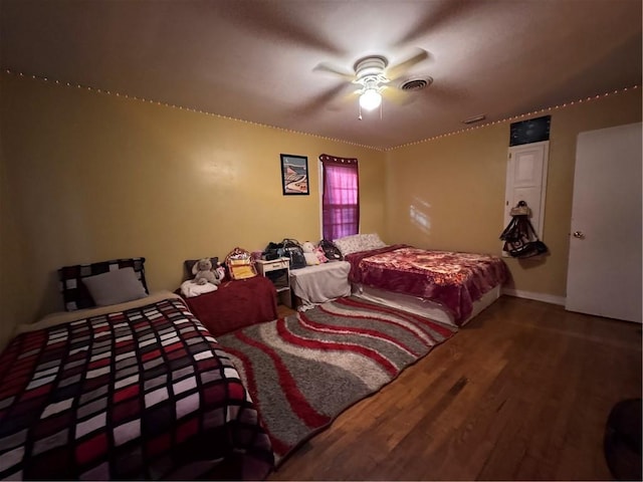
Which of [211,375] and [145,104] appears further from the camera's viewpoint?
[145,104]

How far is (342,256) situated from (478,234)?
191cm

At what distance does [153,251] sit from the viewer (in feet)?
8.28

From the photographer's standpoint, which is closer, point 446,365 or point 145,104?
point 446,365

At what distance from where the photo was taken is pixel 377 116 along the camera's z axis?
299 cm

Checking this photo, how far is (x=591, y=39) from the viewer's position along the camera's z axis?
166 centimetres

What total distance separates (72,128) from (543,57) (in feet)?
12.1

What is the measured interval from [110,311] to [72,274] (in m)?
0.51

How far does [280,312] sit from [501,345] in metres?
2.14

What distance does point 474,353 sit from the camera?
2041 millimetres

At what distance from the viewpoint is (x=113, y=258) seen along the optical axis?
2.34m

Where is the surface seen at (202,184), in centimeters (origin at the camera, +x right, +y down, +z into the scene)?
(-129, -61, 279)

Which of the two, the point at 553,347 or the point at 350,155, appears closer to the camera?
the point at 553,347

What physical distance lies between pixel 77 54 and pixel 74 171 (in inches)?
35.5

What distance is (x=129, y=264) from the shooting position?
2336 millimetres

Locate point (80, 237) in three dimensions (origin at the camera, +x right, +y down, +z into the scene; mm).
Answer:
(-2045, -30, 2193)

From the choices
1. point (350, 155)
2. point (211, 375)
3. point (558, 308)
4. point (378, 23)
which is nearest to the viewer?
point (211, 375)

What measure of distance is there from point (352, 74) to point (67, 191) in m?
2.51

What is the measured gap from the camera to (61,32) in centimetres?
151

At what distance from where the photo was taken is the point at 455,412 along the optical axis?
57.9 inches

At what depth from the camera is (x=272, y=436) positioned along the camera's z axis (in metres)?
1.34

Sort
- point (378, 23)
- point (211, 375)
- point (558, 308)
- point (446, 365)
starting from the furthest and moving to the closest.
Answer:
point (558, 308) → point (446, 365) → point (378, 23) → point (211, 375)

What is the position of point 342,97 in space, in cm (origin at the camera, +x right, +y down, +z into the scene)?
(19, -135, 243)
